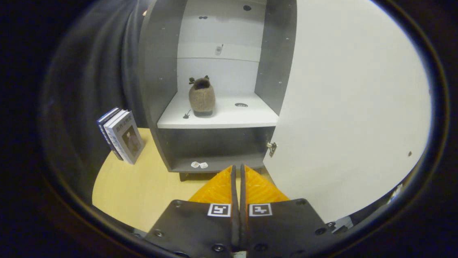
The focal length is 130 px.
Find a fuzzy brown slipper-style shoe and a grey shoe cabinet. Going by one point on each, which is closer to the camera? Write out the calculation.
Fuzzy brown slipper-style shoe: at (201, 96), depth ≈ 30.3 cm
Grey shoe cabinet: at (155, 66), depth ≈ 24.3 cm
Compare the depths: 24.3 < 30.3
Closer to the camera: grey shoe cabinet
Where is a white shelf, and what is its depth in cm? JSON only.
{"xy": [236, 117], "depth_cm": 34.3}
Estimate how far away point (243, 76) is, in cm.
54.5
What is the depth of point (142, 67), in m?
0.185
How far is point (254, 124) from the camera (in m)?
0.340
